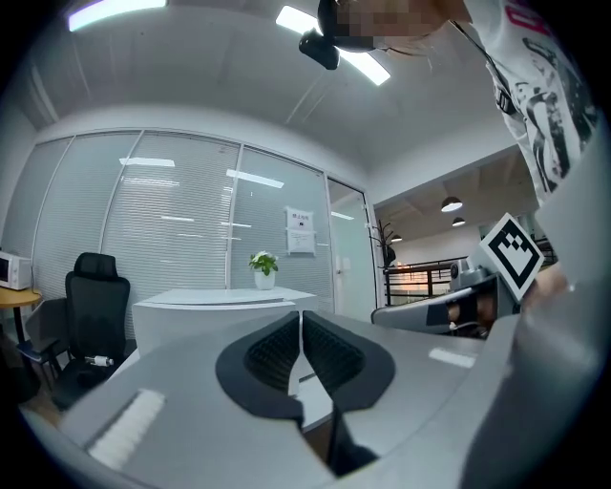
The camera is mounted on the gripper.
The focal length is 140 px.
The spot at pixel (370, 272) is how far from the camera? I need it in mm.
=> approx. 2073 millimetres
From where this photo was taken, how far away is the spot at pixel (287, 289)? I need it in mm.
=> approx. 508 millimetres
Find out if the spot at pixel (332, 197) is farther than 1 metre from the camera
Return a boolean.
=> true
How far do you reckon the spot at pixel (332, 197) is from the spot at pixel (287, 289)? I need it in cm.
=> approx. 168.0 centimetres
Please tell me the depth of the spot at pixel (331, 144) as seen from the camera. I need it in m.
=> approx. 2.119 metres
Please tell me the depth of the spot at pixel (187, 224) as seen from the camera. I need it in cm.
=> approx. 93.3 centimetres
